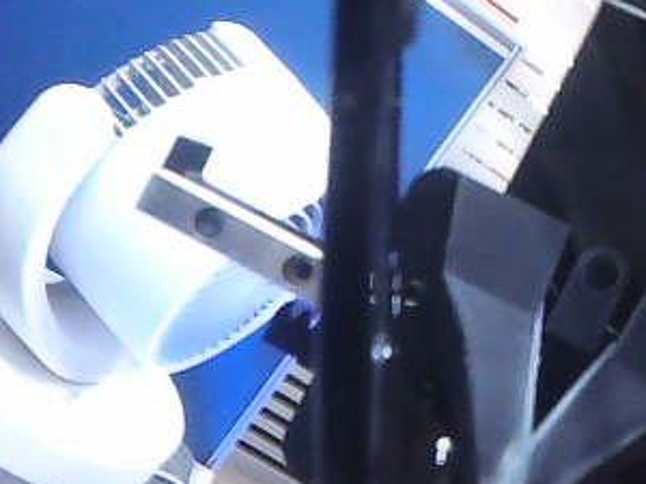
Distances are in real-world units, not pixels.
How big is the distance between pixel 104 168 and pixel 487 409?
47.5 cm

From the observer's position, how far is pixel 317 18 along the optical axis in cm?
73.0

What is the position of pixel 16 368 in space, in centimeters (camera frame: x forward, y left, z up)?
(64.7, 18.8, -7.7)

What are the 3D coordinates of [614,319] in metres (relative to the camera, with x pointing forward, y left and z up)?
(0.177, -0.054, -0.015)

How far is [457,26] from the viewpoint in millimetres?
734

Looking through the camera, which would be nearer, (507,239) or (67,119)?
(507,239)

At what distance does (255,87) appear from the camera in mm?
602

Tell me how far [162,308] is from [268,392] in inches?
9.65

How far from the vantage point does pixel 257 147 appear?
58.5cm

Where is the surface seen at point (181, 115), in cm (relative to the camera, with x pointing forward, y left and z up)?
(58.1, 8.2, 7.5)

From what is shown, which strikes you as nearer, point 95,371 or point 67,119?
point 67,119

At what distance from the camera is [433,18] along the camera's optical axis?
0.73 m

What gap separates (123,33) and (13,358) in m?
0.25

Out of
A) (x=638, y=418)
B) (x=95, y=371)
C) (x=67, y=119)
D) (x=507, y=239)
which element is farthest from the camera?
(x=95, y=371)

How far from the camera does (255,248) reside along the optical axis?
0.628 feet

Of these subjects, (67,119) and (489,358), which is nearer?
(489,358)

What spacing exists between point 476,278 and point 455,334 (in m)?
0.01

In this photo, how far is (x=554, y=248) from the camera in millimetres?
165

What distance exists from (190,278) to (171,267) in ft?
0.04

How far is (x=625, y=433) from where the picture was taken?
132 millimetres

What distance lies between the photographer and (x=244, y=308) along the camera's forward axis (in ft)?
2.14

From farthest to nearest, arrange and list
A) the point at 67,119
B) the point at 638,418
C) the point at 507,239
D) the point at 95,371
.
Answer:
the point at 95,371, the point at 67,119, the point at 507,239, the point at 638,418

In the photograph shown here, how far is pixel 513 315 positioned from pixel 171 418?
597mm
